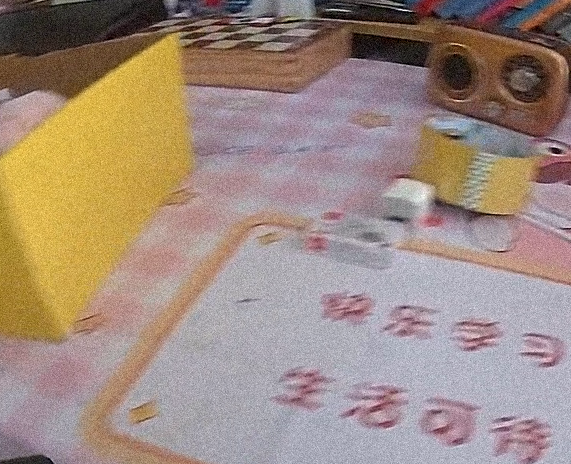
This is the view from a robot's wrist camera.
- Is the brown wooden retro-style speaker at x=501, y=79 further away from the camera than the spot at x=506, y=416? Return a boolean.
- true
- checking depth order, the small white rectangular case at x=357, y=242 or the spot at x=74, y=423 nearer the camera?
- the spot at x=74, y=423
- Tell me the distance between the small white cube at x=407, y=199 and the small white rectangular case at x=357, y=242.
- roughly 4.9 centimeters
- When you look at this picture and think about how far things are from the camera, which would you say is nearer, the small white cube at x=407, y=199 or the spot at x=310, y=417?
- the spot at x=310, y=417
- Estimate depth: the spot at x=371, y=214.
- roughly 42.0 centimeters
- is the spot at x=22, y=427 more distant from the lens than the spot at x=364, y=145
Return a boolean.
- false
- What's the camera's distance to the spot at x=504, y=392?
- roughly 27.7 centimeters
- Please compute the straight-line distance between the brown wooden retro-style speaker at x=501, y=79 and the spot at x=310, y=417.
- roughly 38.2 centimeters
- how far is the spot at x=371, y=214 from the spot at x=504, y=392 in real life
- roughly 17.7 centimeters
